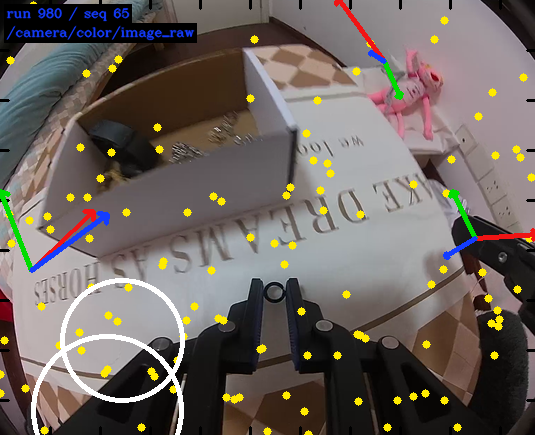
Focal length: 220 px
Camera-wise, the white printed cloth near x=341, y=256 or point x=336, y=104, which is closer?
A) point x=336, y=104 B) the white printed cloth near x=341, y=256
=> B
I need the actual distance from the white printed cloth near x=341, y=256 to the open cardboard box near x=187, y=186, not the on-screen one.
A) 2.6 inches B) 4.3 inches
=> B
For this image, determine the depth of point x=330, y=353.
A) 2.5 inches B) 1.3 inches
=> A
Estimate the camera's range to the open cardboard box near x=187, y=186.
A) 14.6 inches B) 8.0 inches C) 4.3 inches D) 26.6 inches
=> C
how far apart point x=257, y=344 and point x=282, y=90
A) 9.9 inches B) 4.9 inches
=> A
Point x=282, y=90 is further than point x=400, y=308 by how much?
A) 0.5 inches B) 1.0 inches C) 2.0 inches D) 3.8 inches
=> D
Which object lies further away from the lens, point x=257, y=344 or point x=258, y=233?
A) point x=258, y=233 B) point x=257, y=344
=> A
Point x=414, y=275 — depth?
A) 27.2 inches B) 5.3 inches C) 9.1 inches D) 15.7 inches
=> B
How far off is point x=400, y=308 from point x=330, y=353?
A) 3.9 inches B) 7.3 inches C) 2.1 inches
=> A
